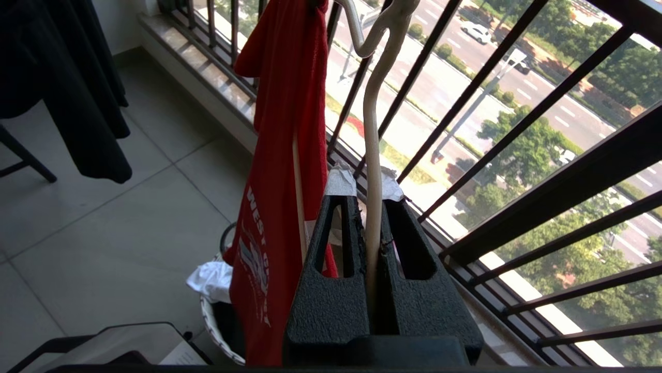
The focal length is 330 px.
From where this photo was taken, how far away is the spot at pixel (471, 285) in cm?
~107.5 cm
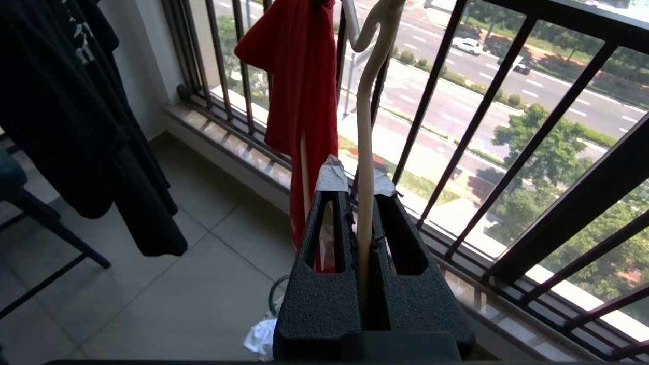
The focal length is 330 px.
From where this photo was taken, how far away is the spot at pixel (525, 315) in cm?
~104.6 cm
